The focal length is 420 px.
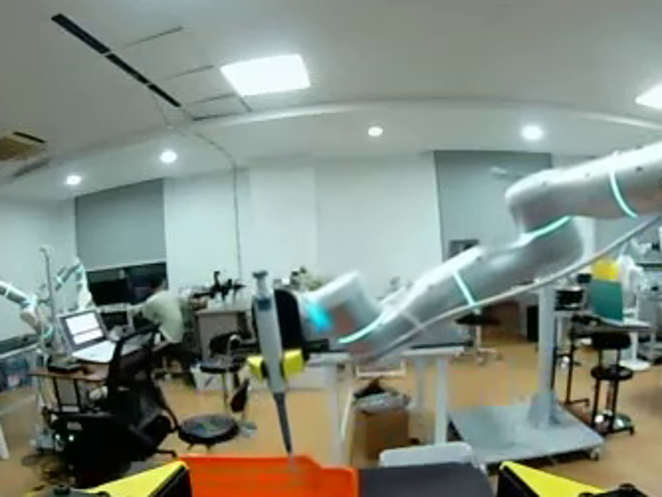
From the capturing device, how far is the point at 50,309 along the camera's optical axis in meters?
2.76

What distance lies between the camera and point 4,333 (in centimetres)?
397.3

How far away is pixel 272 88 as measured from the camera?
3293mm

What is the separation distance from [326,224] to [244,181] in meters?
1.17

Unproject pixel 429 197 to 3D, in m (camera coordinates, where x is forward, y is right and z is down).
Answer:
(5.320, 1.255, -0.684)

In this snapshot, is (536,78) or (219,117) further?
(219,117)

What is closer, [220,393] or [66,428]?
[66,428]

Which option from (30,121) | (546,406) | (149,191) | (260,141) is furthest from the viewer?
(149,191)

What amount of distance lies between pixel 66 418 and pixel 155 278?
3.93m

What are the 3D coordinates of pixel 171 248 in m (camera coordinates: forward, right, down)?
(5.169, -2.050, -0.045)

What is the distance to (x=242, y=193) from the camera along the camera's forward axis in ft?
17.13

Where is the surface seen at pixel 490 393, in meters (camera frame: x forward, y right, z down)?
(3.059, 1.288, 1.132)

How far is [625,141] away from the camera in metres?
4.36

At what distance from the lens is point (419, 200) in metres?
5.31

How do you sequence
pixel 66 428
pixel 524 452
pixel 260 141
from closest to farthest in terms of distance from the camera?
1. pixel 66 428
2. pixel 524 452
3. pixel 260 141

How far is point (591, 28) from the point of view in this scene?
217.0cm

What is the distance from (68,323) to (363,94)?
303.9 cm

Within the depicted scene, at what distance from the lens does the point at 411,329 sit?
72.3cm

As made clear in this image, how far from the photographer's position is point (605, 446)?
6.219 feet

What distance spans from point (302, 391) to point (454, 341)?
2125mm

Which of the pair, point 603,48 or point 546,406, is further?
point 603,48

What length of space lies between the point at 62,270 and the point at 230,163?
8.816ft

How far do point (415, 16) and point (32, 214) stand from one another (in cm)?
541.1
